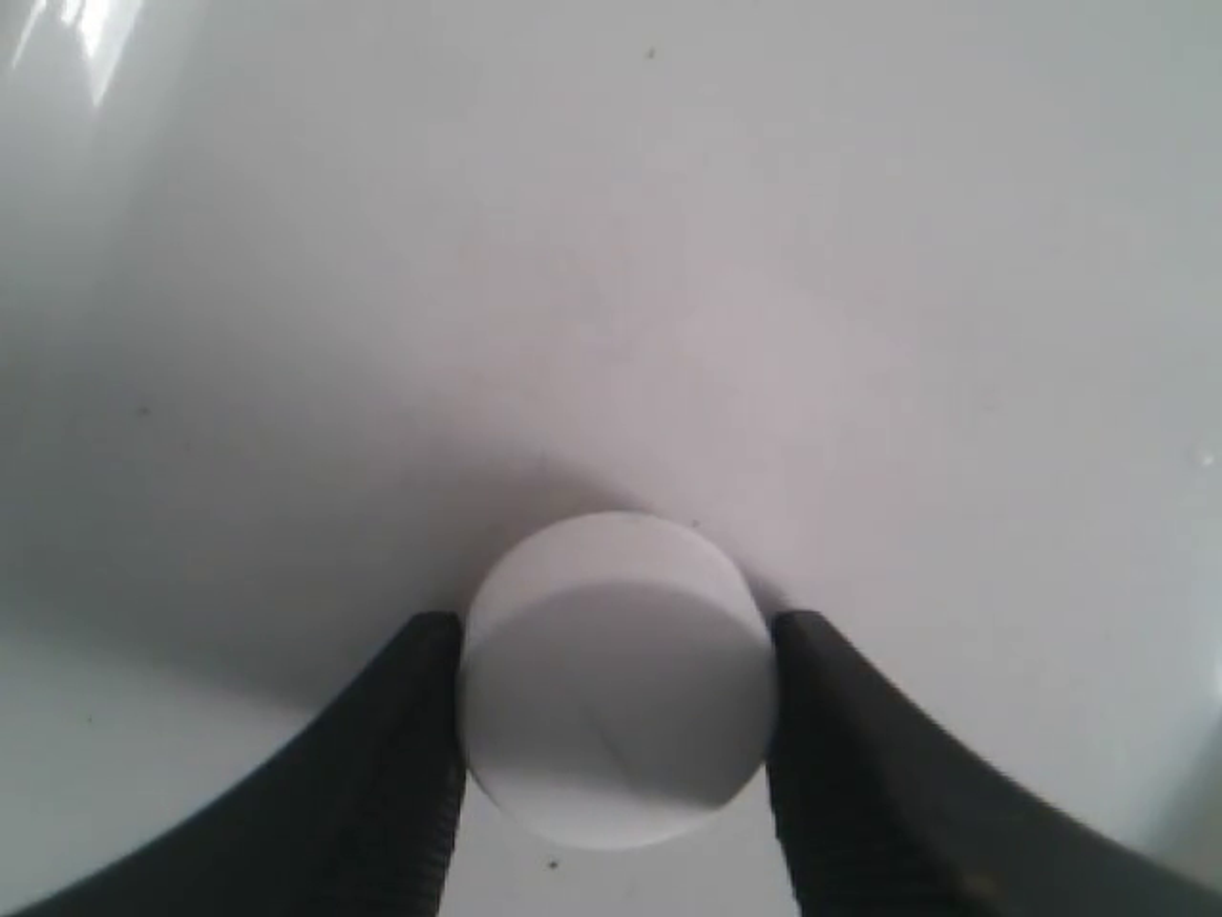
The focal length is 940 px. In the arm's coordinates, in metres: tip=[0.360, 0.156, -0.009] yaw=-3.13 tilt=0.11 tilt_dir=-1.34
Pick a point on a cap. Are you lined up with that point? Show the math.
Cap: at (613, 679)
Where the gripper would land: (620, 687)
Gap right in the image ≈ -0.001 m
Gap up in the image ≈ 0.011 m
Image right, in the arm's axes = (cos(yaw), sin(yaw)) = (cos(-3.13), sin(-3.13)) = (-1.000, -0.012)
Image up, in the arm's axes = (-sin(yaw), cos(yaw)) = (0.012, -1.000)
Move = gap right · image right + gap up · image up = -0.001 · (-1.000, -0.012) + 0.011 · (0.012, -1.000) = (0.001, -0.011) m
Target = tip + move = (0.360, 0.156) + (0.001, -0.011) = (0.361, 0.145) m
Distance to move = √(0.001² + (-0.011)²) = 0.011 m
Lined up (within 0.02 m)? 0.011 < 0.02, so yes
